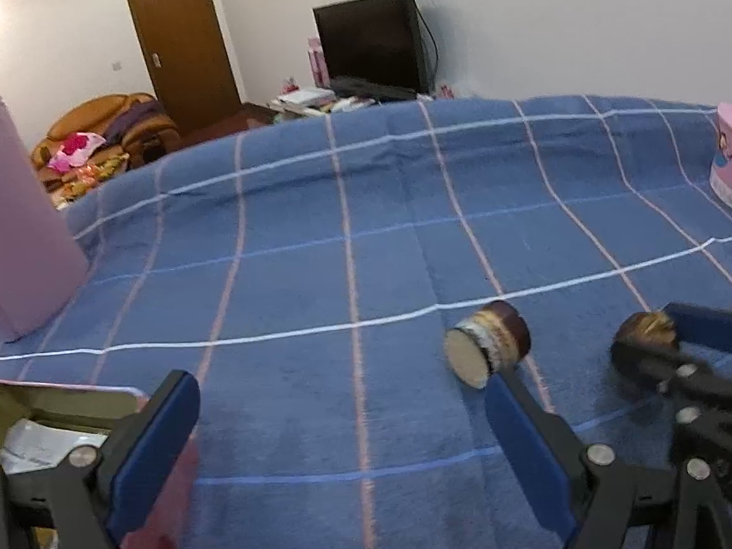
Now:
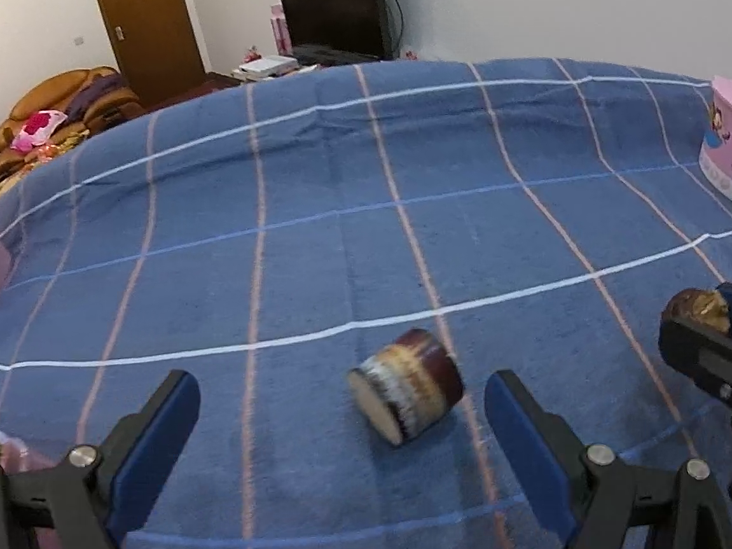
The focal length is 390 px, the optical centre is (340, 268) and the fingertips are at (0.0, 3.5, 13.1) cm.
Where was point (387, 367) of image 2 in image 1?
[478, 324]
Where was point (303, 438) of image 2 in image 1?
[406, 390]
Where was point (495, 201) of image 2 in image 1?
[539, 216]
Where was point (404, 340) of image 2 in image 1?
[487, 308]
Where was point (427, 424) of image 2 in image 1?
[507, 367]
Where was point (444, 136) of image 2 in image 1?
[495, 163]
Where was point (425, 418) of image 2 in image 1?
[506, 363]
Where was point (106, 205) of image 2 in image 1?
[192, 214]
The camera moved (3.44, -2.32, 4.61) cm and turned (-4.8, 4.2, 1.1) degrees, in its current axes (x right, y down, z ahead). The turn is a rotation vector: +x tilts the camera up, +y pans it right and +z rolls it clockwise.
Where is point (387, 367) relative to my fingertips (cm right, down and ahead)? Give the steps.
In image 1: (478, 324)
Lens distortion: small
Corrected for the turn = (478, 324) rotated by (4.8, -4.2, -1.1) degrees = (446, 288)
Shift in y = 288 - 367 = -79 px
Pixels from centre = 288 - 268 = 20 px
Depth = (focal length · move down - pixels from centre · move ahead) / shift = (390 · (-2.32) - 20 · 4.61) / (-79) = (-904.8 - 92.2) / (-79) = -997 / (-79) = 12.6 cm
Right of the camera = (x - centre x) · depth / focal length = (387 - 340) · 12.6 / 390 = 1.5 cm
Down from the camera = (y - centre y) · depth / focal length = (367 - 268) · 12.6 / 390 = 3.2 cm
From the fingertips = (right, down, depth) - fingertips = (1.5, 3.2, 12.6) - (0.0, 3.5, 13.1) = (1.5, -0.3, -0.5) cm
Between the fingers? yes
